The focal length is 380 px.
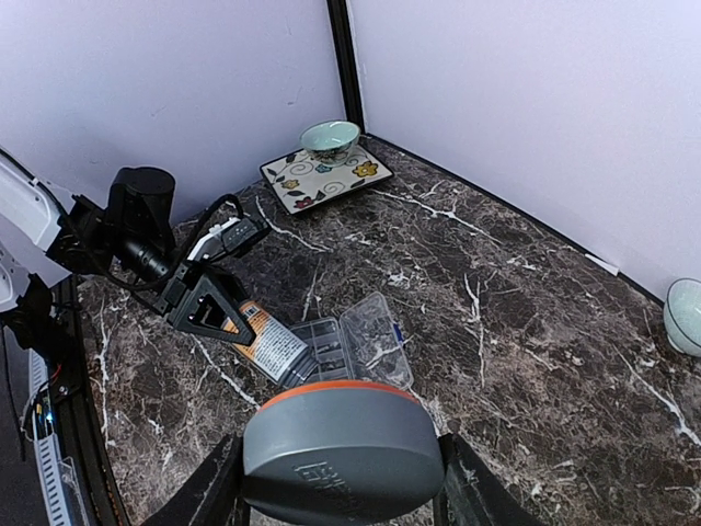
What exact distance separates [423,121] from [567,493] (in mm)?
663

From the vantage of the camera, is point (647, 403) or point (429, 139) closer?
point (647, 403)

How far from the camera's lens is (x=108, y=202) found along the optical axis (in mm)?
348

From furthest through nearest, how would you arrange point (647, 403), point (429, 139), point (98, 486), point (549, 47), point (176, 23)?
1. point (429, 139)
2. point (176, 23)
3. point (549, 47)
4. point (98, 486)
5. point (647, 403)

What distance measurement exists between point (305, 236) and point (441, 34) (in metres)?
0.415

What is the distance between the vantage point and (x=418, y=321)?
46.0 centimetres

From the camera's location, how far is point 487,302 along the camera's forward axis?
462 millimetres

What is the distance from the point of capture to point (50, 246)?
333mm

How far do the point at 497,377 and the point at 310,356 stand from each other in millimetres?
212

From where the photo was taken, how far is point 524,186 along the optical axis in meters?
0.567

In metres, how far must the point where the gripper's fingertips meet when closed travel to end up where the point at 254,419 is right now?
0.028

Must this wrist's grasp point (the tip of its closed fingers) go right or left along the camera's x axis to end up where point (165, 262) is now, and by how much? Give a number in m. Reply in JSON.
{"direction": "left", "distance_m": 0.193}

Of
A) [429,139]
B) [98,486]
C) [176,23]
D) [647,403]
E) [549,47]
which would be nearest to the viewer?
[647,403]

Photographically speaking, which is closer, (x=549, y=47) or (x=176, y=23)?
(x=549, y=47)

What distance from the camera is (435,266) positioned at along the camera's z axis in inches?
20.47

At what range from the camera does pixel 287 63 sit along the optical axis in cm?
71.0

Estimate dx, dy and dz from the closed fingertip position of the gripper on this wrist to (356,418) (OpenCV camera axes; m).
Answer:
(0.003, -0.020, -0.021)

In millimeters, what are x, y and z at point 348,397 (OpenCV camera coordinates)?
(2, 28, 77)

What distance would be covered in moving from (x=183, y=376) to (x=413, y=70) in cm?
64.5

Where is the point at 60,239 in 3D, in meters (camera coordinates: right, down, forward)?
(-0.309, -0.027, 0.335)

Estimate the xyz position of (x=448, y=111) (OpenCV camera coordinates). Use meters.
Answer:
(0.197, -0.277, 0.626)

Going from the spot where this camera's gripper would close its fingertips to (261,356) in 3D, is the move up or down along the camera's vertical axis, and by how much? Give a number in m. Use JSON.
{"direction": "down", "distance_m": 0.041}

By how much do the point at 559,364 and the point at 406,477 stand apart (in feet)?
1.299

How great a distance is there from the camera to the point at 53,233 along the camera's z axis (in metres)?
0.328

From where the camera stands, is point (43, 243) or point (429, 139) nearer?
point (43, 243)

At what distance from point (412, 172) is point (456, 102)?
160 millimetres

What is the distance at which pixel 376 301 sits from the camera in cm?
49.3
